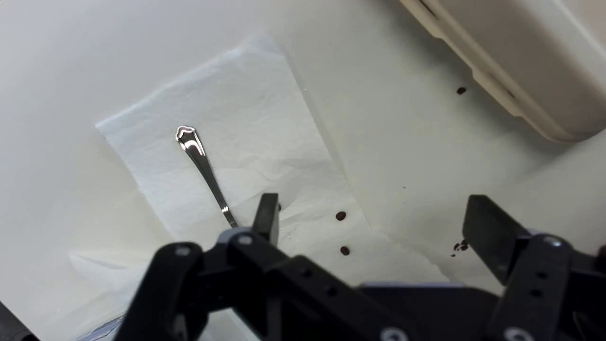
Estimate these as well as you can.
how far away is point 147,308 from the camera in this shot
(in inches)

3.3 in from the camera.

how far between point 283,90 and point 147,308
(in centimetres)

Close to 23.5 cm.

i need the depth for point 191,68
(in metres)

About 0.296 m from the camera.

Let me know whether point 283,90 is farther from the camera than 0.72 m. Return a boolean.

false

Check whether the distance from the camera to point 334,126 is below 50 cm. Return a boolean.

true

